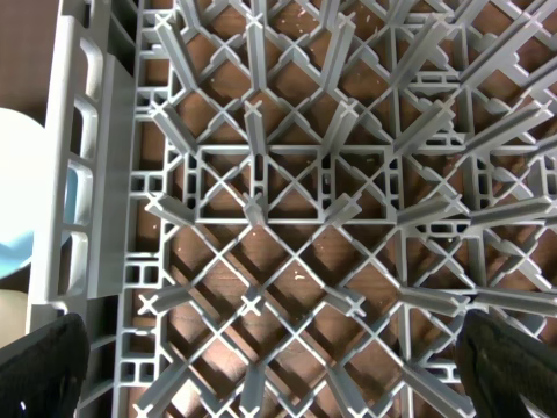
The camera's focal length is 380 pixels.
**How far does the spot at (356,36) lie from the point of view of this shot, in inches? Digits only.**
12.2

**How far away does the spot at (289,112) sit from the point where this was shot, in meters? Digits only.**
0.295

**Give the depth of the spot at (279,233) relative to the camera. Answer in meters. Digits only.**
0.288

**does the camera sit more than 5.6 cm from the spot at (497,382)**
Yes.

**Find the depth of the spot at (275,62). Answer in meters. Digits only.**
0.306

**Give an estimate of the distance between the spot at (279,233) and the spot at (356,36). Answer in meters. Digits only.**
0.174

